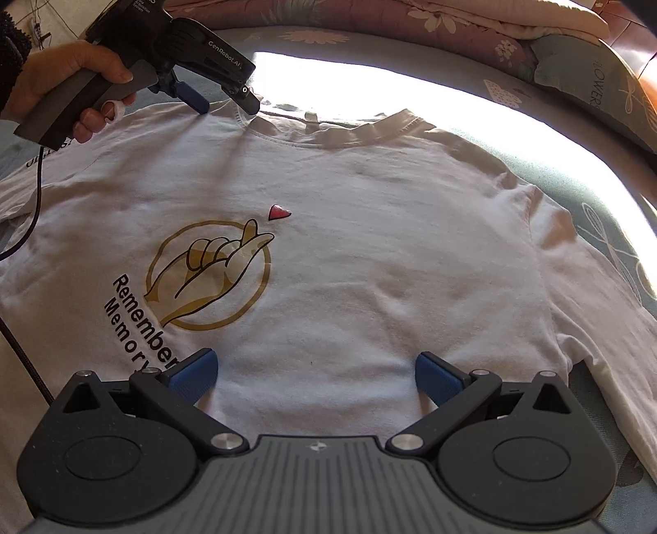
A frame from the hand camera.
1. Tell me the distance between the camera and the spot at (419, 153).
Options: 244 mm | 142 mm | 83 mm
244 mm
2. Tell me the distance between the camera and the spot at (278, 340).
Options: 239 mm | 153 mm
153 mm
3. Tell me the distance between the camera and the spot at (240, 44).
Options: 230 mm | 463 mm | 932 mm
463 mm
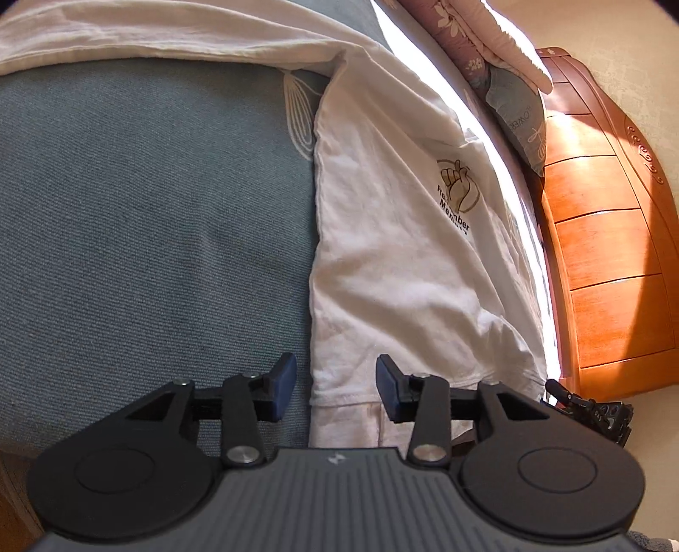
4. Tell me the distance between the camera and the spot at (364, 253).
Options: 95 mm | 449 mm | 974 mm | 207 mm
207 mm
5. Tell me the distance between the camera and the spot at (187, 295).
Options: 30 mm | 77 mm | 124 mm | 48 mm
124 mm
6. Tell me the distance between the camera and the spot at (510, 299).
Options: 393 mm | 249 mm
393 mm
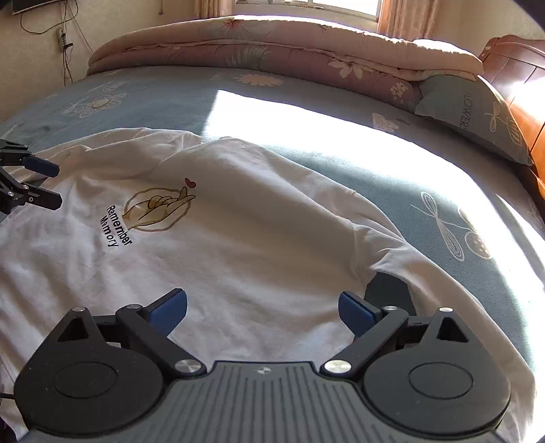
7. Tell me the distance between the camera and the spot at (110, 184).
Options: 284 mm | 568 mm
284 mm
8. Tell me the distance between the camera and the spot at (274, 96).
Options: 563 mm | 1339 mm | 365 mm | 868 mm
563 mm
9. Tell me the distance between the camera and the spot at (387, 241).
Options: 149 mm | 217 mm
217 mm
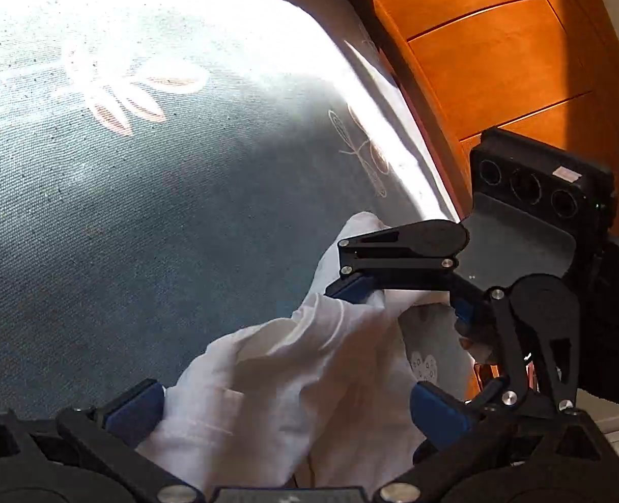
10. Tell me the distance between the camera and the spot at (366, 159).
Options: 470 mm | 1283 mm | 776 mm
470 mm
11. Tell me the distance between the camera and the spot at (42, 412).
Options: 372 mm | 64 mm | 115 mm | 207 mm
115 mm
12. Tell me the distance between the camera and the spot at (280, 58).
Options: 563 mm | 370 mm
370 mm
